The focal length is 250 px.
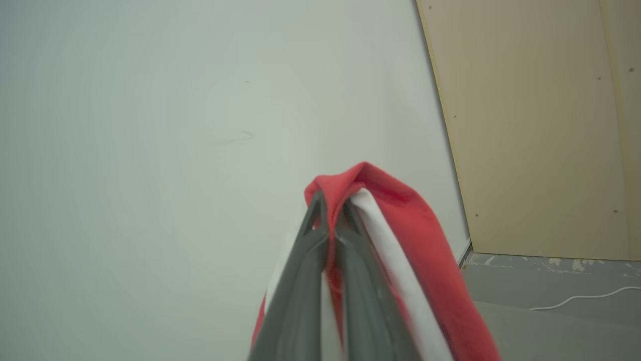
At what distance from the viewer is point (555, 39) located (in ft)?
2.115

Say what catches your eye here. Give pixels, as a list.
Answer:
- tan wooden board [530,126]
